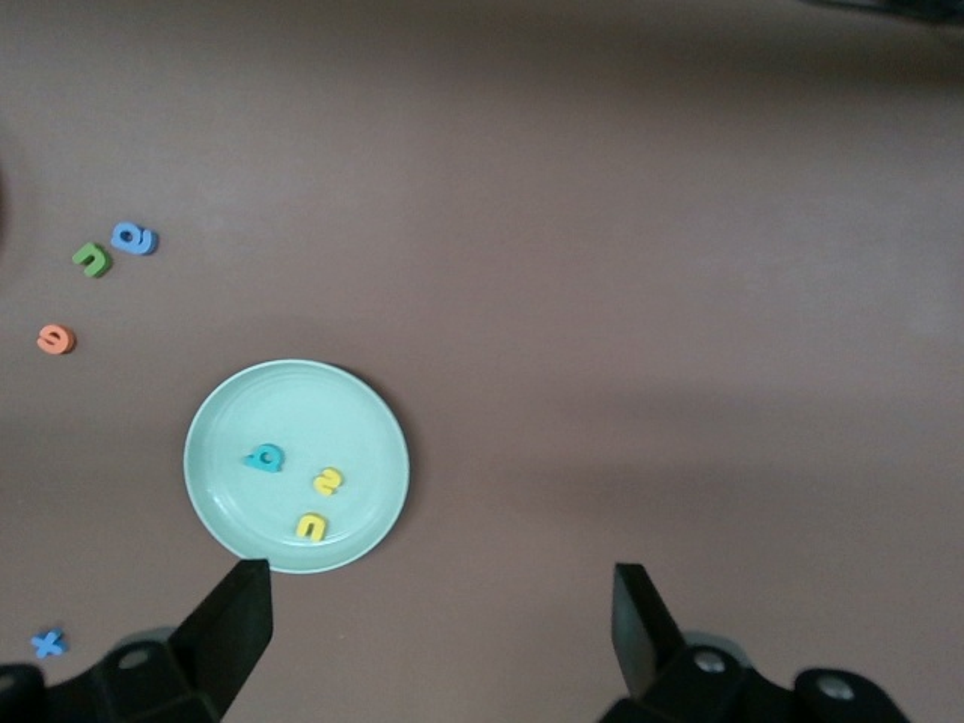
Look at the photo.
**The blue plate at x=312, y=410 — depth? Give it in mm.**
Maybe 531 millimetres.

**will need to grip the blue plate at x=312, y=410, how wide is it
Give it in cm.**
Around 19.9 centimetres, I'd say.

